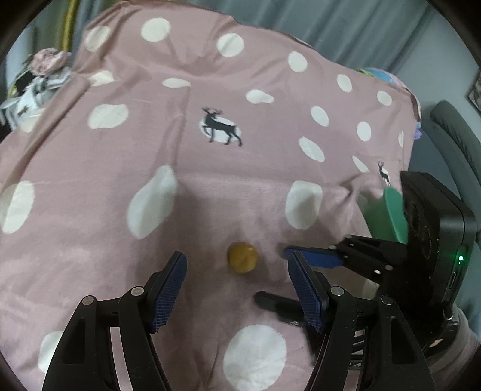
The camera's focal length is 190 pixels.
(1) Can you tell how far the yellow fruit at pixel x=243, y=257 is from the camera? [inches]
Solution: 6.3 in
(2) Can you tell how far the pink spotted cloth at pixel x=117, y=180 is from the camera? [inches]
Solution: 6.6 in
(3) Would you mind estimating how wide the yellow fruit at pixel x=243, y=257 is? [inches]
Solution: 1.1 in
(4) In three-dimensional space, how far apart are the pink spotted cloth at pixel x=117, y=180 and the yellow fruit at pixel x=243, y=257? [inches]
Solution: 6.1 in
